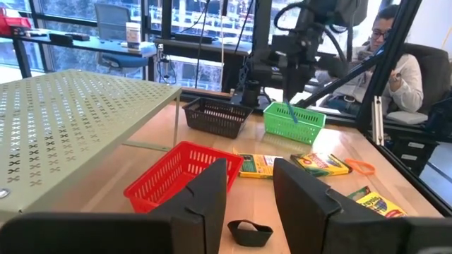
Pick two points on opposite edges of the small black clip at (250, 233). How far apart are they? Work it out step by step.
True span ≈ 5.0 cm
Opposite edges: (229, 229), (268, 238)
Span in pixels = sqrt((268 - 229)^2 + (238 - 229)^2) = 40 px
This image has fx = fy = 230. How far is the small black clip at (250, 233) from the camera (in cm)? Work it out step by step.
Distance from the camera = focal length * true span / span in pixels = 230 * 5.0 / 40 = 28.8 cm
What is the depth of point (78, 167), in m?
0.175
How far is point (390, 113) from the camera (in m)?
1.118
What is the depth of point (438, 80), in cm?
109.9
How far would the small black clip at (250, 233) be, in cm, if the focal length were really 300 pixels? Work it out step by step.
Distance from the camera = focal length * true span / span in pixels = 300 * 5.0 / 40 = 37.5 cm
